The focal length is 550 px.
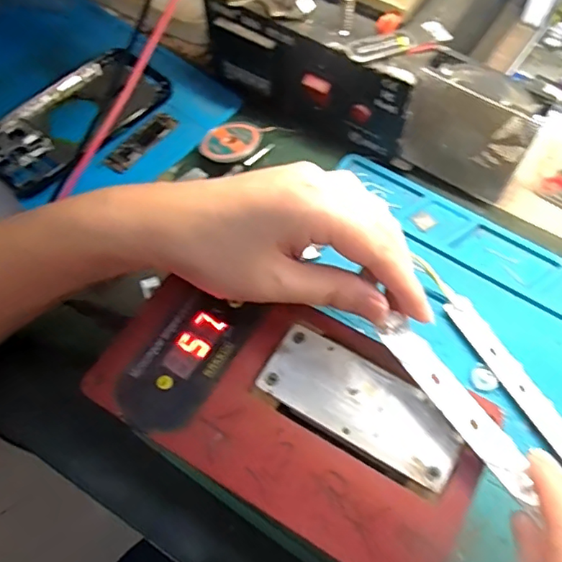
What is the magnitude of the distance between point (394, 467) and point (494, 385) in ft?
0.35

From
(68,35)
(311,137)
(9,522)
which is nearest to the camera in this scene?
(311,137)

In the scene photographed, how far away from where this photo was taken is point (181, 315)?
300 mm

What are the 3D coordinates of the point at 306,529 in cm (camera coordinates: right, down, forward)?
(1.1, 11.1, 24.9)

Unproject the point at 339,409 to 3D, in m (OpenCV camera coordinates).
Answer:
(0.028, 0.062, 0.268)

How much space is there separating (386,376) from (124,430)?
164mm

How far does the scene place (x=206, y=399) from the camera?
278 millimetres

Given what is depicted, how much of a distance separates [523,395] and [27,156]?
0.38 metres

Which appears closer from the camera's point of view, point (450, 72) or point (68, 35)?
point (450, 72)

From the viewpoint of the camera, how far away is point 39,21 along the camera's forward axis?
1.621 feet

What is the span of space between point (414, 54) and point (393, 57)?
0.01m

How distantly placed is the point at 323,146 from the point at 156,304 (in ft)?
0.63

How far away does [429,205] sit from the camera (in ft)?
1.27

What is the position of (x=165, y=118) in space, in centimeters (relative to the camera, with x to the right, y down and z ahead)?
(-8.9, -12.5, 43.1)

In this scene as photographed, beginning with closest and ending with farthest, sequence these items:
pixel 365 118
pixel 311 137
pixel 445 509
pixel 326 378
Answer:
pixel 445 509
pixel 326 378
pixel 365 118
pixel 311 137

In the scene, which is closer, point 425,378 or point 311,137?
point 425,378

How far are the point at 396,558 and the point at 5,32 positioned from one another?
20.35 inches

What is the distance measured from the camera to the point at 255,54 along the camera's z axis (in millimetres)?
391

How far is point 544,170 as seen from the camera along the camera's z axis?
400 mm

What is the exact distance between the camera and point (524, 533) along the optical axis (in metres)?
0.23

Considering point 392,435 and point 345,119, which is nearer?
point 392,435

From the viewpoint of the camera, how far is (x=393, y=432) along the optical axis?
26.2 centimetres

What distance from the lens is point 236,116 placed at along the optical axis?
0.44 metres
